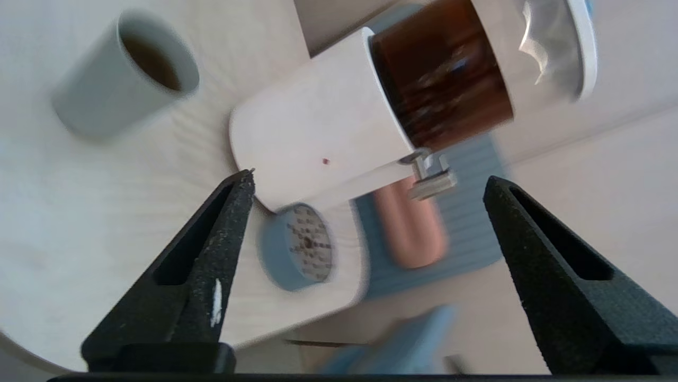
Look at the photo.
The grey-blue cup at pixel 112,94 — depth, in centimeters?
From the lens, the grey-blue cup at pixel 112,94 is about 29 centimeters away.
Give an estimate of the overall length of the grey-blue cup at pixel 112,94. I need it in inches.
The longest side of the grey-blue cup at pixel 112,94 is approximately 5 inches.
